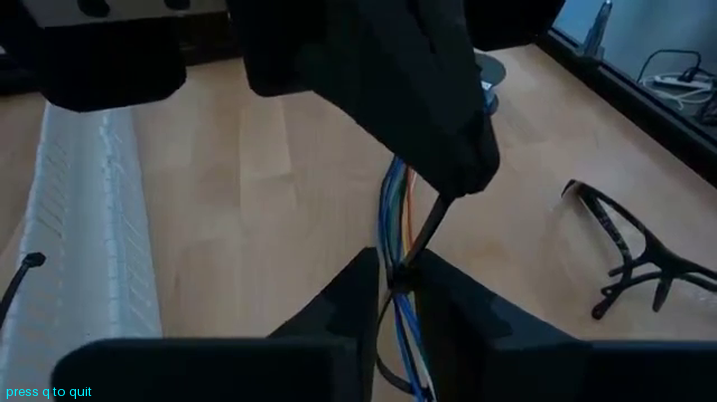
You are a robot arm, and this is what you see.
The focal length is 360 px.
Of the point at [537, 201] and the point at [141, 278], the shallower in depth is the point at [141, 278].
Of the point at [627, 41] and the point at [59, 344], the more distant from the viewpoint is the point at [627, 41].
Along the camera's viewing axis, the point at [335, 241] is 10.1 inches out.
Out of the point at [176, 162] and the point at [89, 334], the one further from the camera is the point at [176, 162].
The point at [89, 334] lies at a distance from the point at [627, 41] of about 103.9 inches.
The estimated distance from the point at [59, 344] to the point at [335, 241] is 6.5 inches.
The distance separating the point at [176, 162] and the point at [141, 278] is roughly 5.0 inches.
